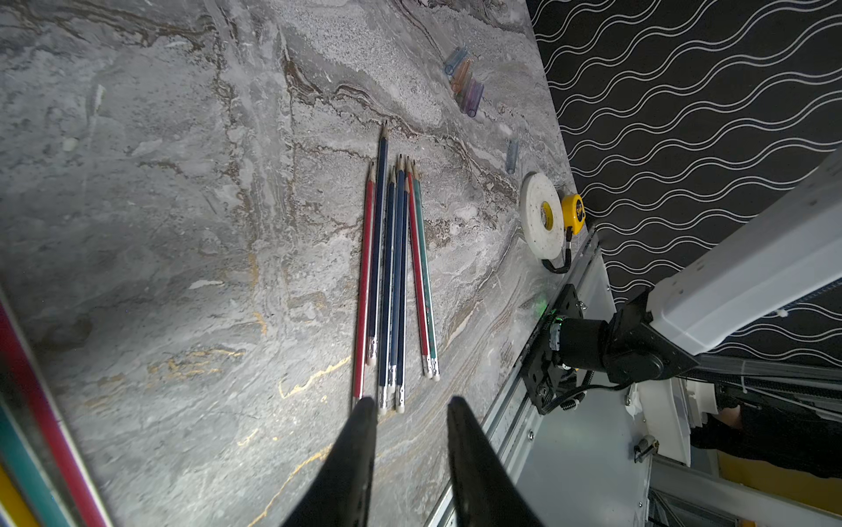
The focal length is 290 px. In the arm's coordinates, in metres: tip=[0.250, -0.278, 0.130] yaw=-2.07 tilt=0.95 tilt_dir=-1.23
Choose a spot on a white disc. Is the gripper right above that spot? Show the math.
White disc: at (542, 214)
Spot straight below the gripper: (282, 366)
Error right in the picture ~ 0.365 m
Error up in the picture ~ 0.162 m
Picture right, in the arm's axes = (cos(yaw), sin(yaw)) = (cos(-2.07), sin(-2.07)) = (-0.479, -0.878)
Picture up, in the arm's axes = (-sin(yaw), cos(yaw)) = (0.878, -0.479)
Move = error right * picture right + error up * picture up = 0.365 * (-0.479, -0.878) + 0.162 * (0.878, -0.479) = (-0.033, -0.398) m
Target = tip + move = (0.250, -0.278) + (-0.033, -0.398) = (0.217, -0.676) m
Distance to move = sqrt((-0.033)**2 + (-0.398)**2) = 0.399 m
Lined up (within 0.02 m)? 0.399 >= 0.02, so no
